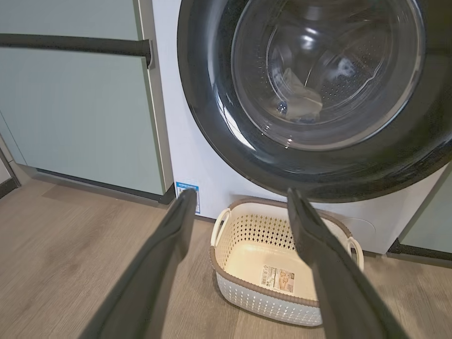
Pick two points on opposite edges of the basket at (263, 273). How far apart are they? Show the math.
True span ≈ 27.0 cm
Endpoints: (242, 200), (277, 320)
Span in pixels = √((277 - 242)² + (320 - 200)²) = 125 px
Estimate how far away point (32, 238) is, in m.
0.692
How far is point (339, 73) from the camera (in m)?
0.415
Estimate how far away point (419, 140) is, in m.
0.392
